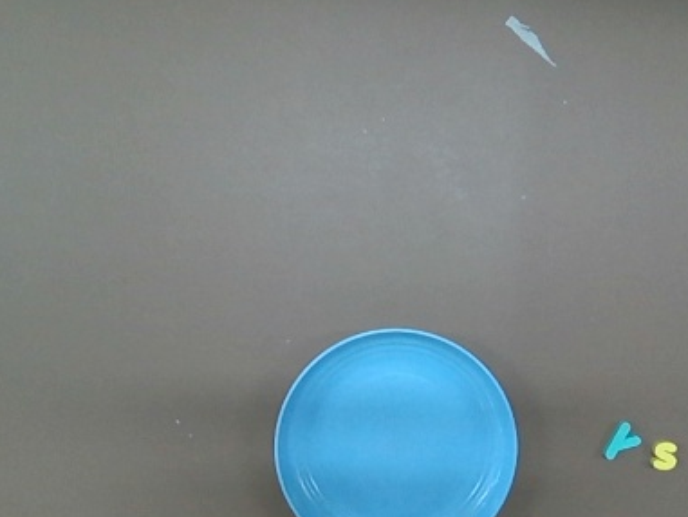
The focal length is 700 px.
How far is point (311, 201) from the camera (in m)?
0.578
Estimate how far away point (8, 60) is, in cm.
56.6
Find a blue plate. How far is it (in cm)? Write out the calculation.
Location: (394, 423)
Edges: (277, 447), (517, 447)
Apparent size = 517 - 277 = 240 px
Actual size ≈ 19.5 cm
Depth = focal length · actual size / apparent size = 700 · 19.5 / 240 = 56.9 cm
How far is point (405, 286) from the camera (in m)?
0.584
